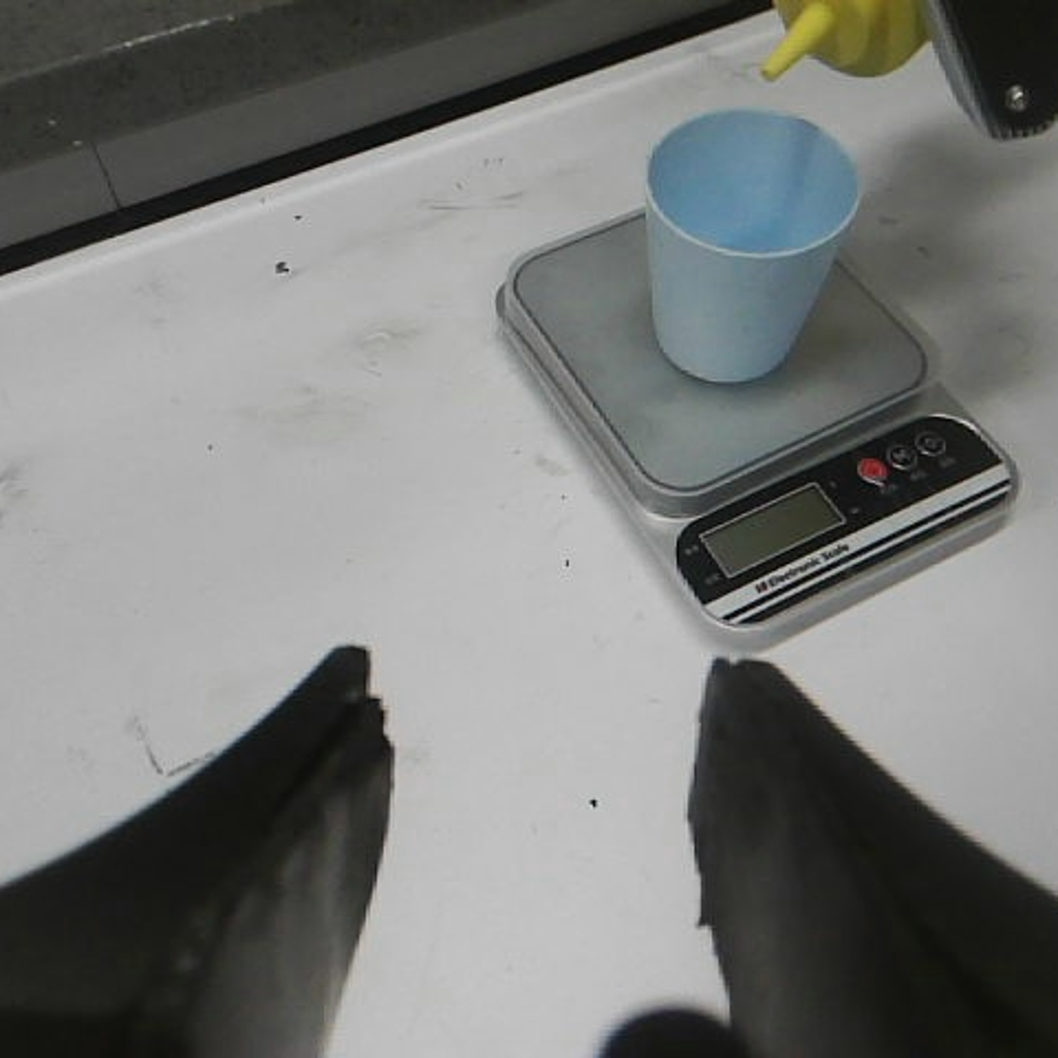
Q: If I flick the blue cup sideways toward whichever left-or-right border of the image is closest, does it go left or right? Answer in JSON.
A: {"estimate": "right"}
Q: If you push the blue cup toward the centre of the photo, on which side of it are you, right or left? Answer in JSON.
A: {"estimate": "right"}
